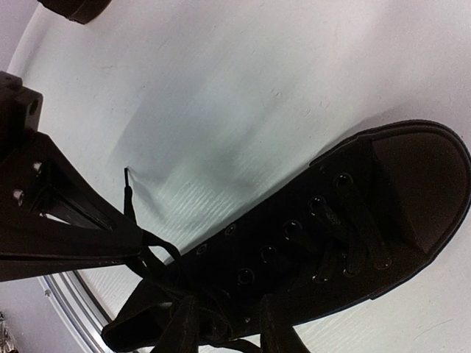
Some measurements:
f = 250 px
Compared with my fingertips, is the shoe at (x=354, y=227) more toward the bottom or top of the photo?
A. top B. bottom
A. top

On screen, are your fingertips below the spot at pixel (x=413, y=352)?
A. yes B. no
B. no

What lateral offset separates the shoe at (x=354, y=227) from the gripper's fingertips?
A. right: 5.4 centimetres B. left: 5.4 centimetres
A. right: 5.4 centimetres

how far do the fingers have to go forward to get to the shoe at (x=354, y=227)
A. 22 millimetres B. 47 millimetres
A. 22 millimetres

